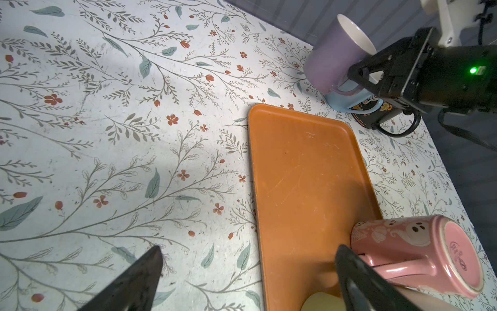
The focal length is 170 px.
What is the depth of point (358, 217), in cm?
32.7
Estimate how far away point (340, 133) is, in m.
0.401
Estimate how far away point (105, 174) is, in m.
0.197
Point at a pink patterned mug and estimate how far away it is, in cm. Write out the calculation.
Pixel: (420, 252)
Edges: (412, 286), (425, 216)
Span in the image = sqrt((425 - 412)**2 + (286 - 216)**2) = 71 px
True span ~ 8.8 cm
Depth = focal length * true span / span in the image = 170 * 8.8 / 71 = 21.1 cm
